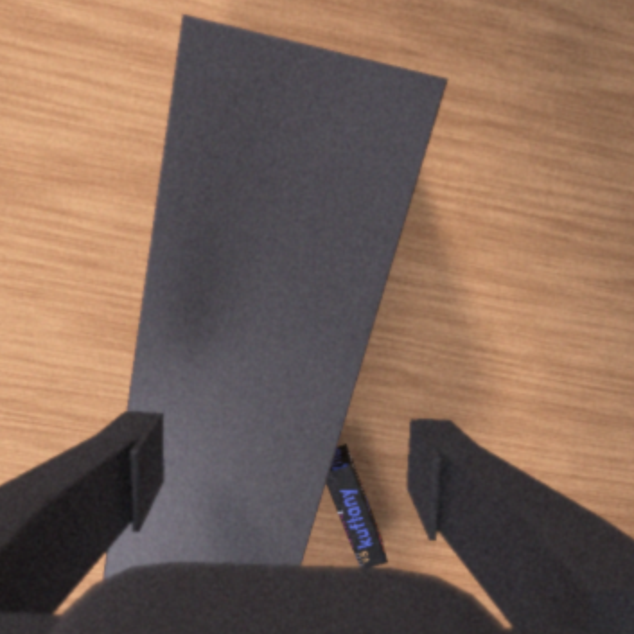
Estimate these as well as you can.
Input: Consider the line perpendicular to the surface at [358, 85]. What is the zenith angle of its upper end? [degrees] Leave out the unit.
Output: 0
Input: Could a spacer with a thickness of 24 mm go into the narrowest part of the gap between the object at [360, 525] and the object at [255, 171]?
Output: no
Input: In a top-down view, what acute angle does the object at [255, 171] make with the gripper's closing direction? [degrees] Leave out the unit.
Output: 78
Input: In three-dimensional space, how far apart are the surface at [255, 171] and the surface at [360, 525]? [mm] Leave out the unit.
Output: 187
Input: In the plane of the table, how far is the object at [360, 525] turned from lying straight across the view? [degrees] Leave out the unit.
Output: 72
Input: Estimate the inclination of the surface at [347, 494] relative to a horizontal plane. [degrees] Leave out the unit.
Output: 0
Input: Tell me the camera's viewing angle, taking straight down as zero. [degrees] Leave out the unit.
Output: 23
